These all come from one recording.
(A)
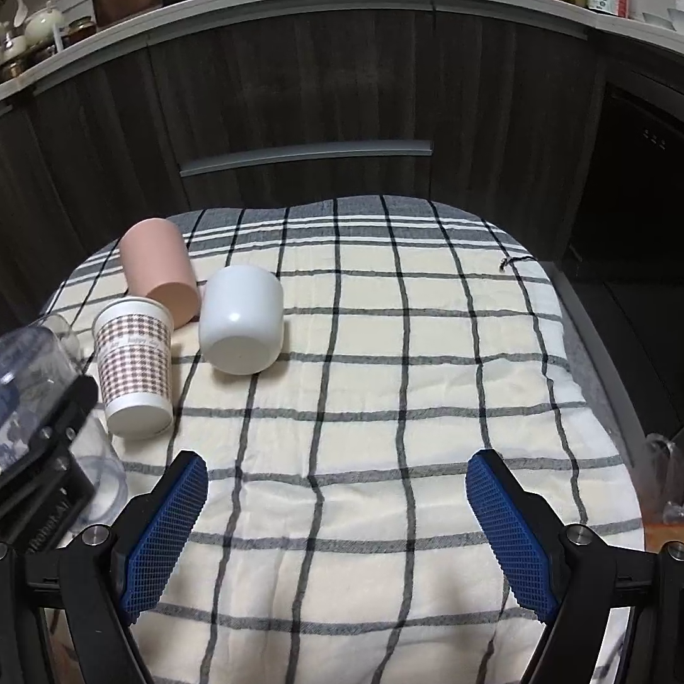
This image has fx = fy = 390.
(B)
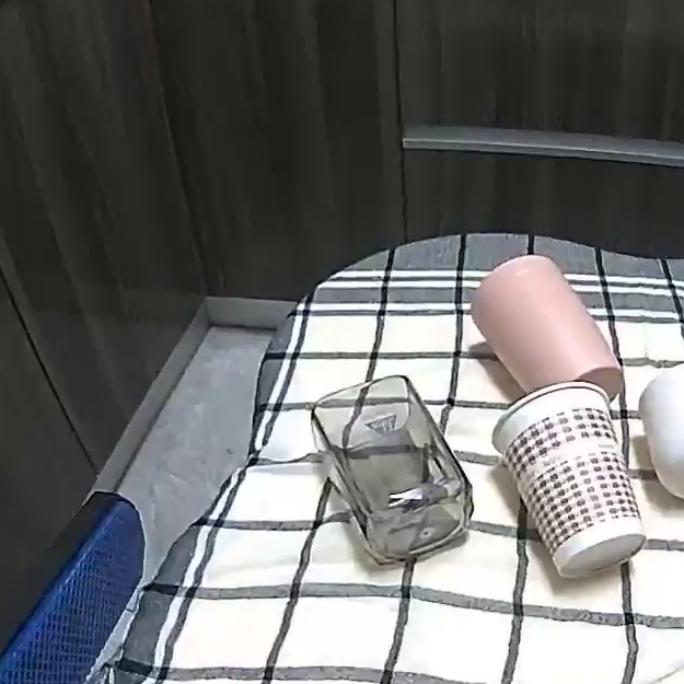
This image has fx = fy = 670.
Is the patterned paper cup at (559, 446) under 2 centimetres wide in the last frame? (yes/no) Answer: no
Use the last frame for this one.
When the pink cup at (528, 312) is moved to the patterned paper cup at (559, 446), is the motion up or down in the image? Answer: down
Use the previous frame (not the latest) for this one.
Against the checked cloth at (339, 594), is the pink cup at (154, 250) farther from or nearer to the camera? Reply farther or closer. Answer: farther
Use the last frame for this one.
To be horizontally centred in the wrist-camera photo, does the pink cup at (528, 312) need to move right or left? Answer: left
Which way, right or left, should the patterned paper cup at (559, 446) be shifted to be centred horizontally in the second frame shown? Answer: left
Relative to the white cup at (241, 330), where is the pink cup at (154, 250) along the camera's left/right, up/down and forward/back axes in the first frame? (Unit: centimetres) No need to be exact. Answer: 11 centimetres left, 8 centimetres up, 7 centimetres forward
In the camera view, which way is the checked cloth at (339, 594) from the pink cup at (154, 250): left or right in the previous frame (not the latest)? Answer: right
